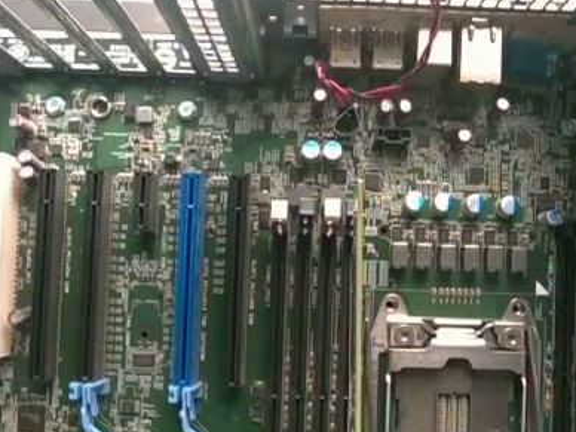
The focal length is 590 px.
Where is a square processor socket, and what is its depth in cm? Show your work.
Position in the image: (453, 389)
Endpoints: (372, 410), (528, 401)
Span in pixels = sqrt((528 - 372)^2 + (410 - 401)^2) = 156 px
Physical span: about 6.7 cm
Distance from the camera = focal length * physical span / span in pixels = 590 * 6.7 / 156 = 25.3 cm
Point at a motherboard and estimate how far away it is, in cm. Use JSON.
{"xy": [218, 294], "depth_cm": 25.6}
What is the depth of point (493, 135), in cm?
26.2
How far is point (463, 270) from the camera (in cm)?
25.8
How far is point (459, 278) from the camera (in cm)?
25.8
